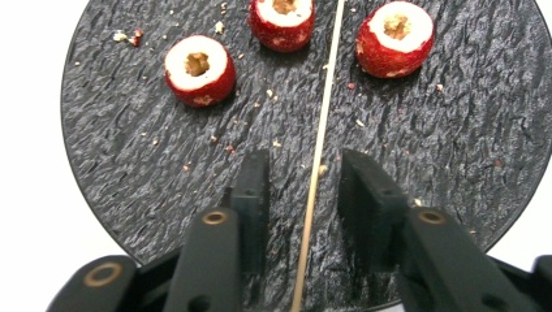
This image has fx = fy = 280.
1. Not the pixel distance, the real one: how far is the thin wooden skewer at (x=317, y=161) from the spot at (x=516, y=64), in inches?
3.6 in
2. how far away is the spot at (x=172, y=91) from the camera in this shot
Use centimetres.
13.2 cm
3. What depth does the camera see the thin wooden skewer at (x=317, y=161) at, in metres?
0.120 m
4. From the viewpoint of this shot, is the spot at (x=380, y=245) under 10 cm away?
yep
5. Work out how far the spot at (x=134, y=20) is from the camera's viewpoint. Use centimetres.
13.9 cm
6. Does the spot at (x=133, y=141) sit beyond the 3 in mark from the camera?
yep
